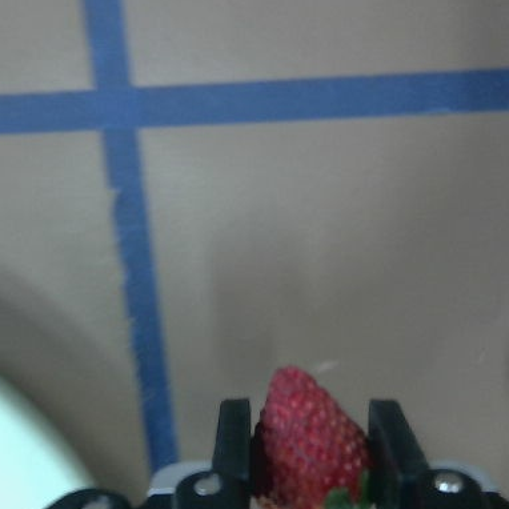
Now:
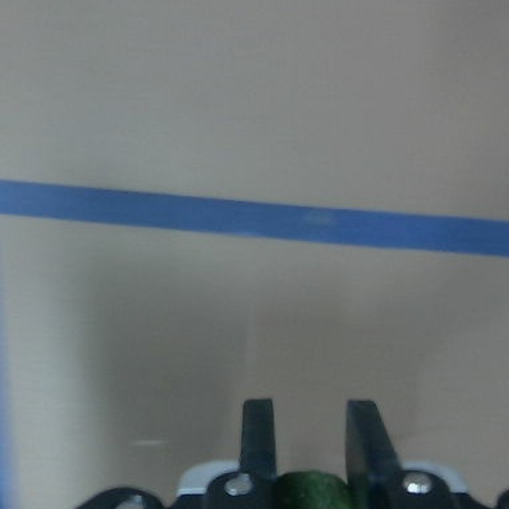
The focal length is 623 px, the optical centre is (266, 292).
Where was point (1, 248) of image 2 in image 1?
[150, 168]
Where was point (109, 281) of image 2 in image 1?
[273, 194]
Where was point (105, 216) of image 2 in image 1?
[266, 119]
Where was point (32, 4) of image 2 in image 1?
out of view
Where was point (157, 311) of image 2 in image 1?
[328, 221]
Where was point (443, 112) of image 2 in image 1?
out of view
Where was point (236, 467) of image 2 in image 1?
on the gripper
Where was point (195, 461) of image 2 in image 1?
[372, 386]
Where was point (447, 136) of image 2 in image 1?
out of view
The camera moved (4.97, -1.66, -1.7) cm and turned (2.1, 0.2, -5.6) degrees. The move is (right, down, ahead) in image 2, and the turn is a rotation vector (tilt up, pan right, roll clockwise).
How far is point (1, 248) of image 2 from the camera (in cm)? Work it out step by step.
In image 1: (150, 168)
Lens distortion: small
Without the rotation = (150, 168) rotated by (-2.1, -0.2, 5.6) degrees = (160, 181)
Shift in x = 160 − 1 = 159 px
Pixels from centre = 160 − 266 = -106 px
Depth = (focal length × move right − pixels from centre × move ahead) / shift = (623 × 4.97 − (-106) × (-1.7)) / 159 = (3096.31 − 180.2) / 159 = 2916.11 / 159 = 18.3 cm
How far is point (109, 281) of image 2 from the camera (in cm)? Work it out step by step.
In image 1: (273, 194)
Lens distortion: small
Without the rotation = (273, 194) rotated by (-2.1, -0.2, 5.6) degrees = (279, 218)
Shift in x = 279 − 109 = 170 px
Pixels from centre = 279 − 266 = 13 px
Depth = (focal length × move right − pixels from centre × move ahead) / shift = (623 × 4.97 − 13 × (-1.7)) / 170 = (3096.31 − (-22.1)) / 170 = 3118.41 / 170 = 18.3 cm
